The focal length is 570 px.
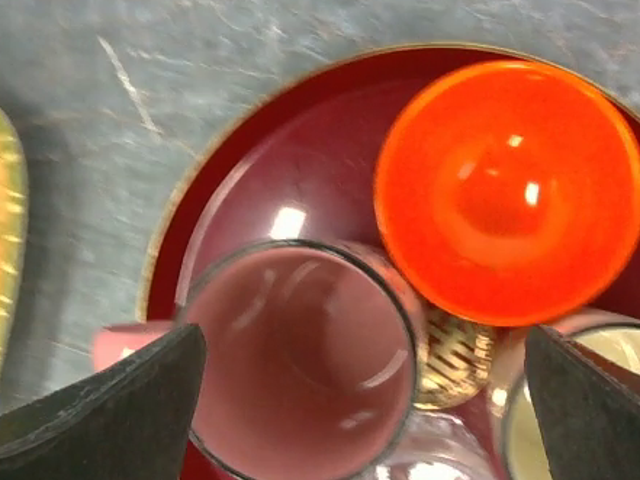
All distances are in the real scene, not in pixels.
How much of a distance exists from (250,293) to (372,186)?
0.106 meters

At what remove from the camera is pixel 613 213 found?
231 mm

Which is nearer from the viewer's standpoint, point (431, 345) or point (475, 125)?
point (475, 125)

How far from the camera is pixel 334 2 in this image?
12.27 inches

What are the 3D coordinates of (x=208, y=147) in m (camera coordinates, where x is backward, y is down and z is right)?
(-0.326, -0.052, -0.062)

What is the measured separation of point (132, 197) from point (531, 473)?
253mm

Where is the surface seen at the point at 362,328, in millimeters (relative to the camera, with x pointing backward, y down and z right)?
(-294, 46, 22)

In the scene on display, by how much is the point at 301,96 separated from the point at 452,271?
4.70 inches

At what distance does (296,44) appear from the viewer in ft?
1.036

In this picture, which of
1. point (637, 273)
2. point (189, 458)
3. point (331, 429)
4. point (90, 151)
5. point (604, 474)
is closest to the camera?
point (604, 474)

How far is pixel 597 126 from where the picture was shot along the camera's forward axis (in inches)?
8.98

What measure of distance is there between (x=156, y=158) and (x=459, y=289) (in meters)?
0.188

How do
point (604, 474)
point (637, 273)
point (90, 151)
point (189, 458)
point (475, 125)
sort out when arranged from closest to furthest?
point (604, 474), point (475, 125), point (637, 273), point (189, 458), point (90, 151)

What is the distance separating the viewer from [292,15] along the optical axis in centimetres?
31.6

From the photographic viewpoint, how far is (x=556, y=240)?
0.822 feet

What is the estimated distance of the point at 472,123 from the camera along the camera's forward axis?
251 mm

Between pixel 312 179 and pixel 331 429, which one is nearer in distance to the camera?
pixel 331 429

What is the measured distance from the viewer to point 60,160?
1.130 feet

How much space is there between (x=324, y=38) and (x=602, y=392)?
0.261 metres

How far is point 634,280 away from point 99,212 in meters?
0.296

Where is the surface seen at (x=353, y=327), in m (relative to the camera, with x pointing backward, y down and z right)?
(-0.296, 0.046, 0.018)

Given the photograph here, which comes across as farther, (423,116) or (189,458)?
(189,458)

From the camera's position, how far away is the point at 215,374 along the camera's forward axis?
0.217 metres
